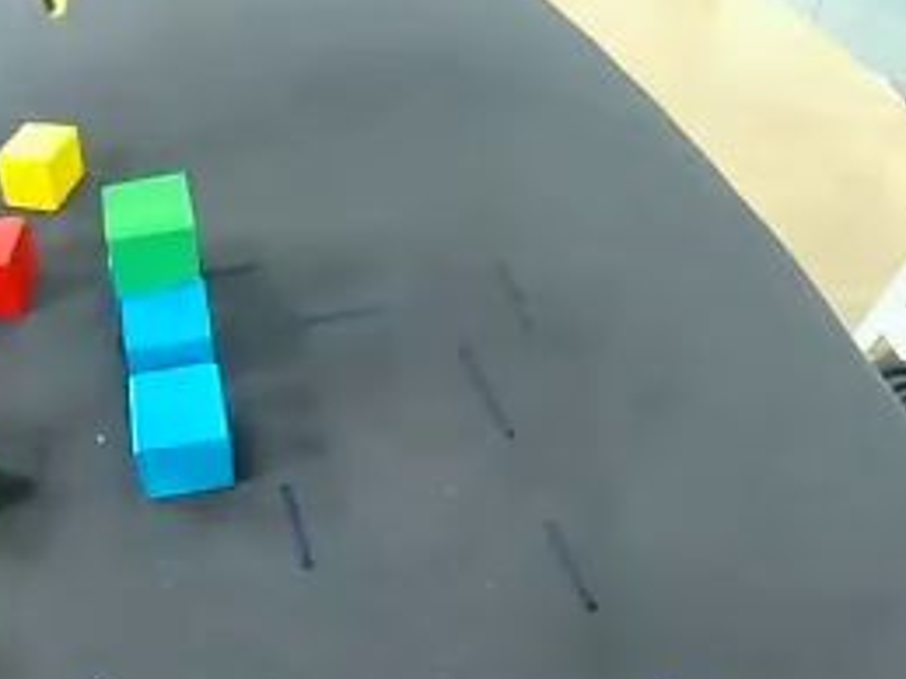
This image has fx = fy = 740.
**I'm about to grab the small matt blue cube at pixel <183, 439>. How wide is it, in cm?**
Approx. 2.9 centimetres.

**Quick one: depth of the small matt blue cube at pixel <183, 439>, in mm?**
Approx. 216 millimetres.

